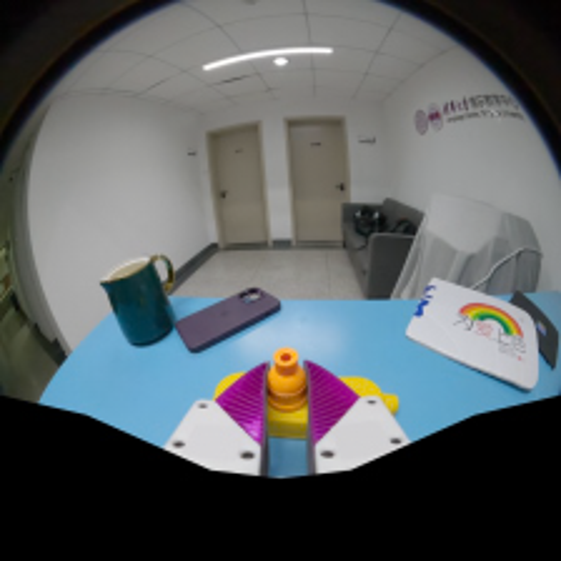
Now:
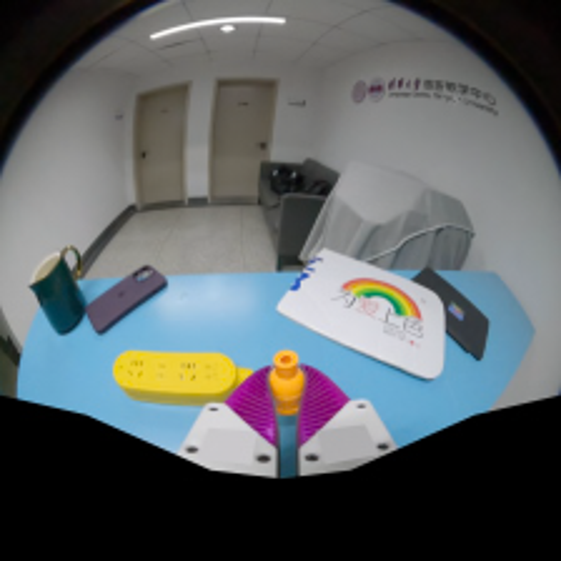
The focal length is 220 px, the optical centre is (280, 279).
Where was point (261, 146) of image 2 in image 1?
[340, 188]
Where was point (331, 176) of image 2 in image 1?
[412, 214]
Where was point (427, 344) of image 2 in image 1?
[528, 358]
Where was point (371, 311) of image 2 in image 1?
[487, 333]
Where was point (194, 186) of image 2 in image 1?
[277, 228]
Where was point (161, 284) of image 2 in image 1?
[275, 306]
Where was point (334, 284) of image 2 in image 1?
[452, 309]
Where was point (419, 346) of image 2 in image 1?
[524, 361]
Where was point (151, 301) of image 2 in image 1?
[262, 324]
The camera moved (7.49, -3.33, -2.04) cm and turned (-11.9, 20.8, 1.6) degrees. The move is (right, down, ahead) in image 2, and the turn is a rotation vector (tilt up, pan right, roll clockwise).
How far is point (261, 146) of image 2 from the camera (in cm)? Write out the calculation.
In image 1: (340, 188)
Lens distortion: too large to triangulate
Depth by eye ≈ 289.1 cm
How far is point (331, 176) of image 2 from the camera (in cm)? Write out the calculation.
In image 1: (412, 214)
Lens distortion: too large to triangulate
Depth by eye ≈ 204.6 cm
